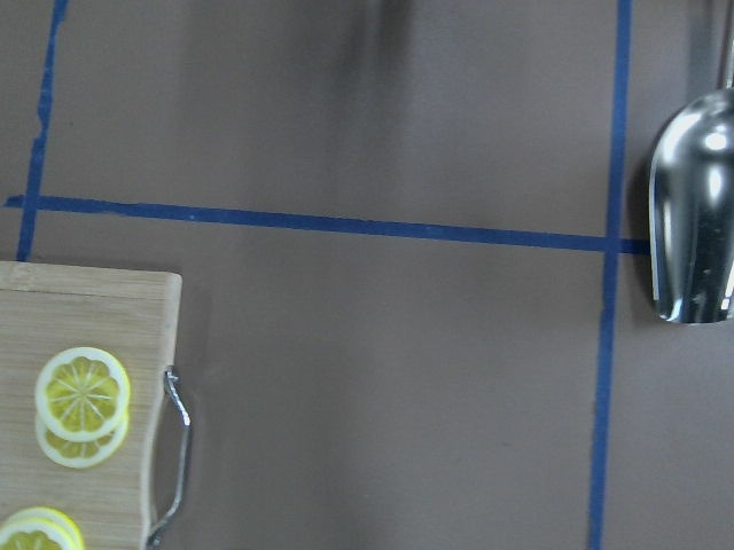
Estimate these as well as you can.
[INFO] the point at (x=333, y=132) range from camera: 37 cm
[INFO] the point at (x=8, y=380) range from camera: 34 cm
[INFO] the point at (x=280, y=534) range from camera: 35 cm
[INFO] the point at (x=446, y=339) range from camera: 36 cm
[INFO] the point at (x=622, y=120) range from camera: 37 cm
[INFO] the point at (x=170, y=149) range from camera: 37 cm
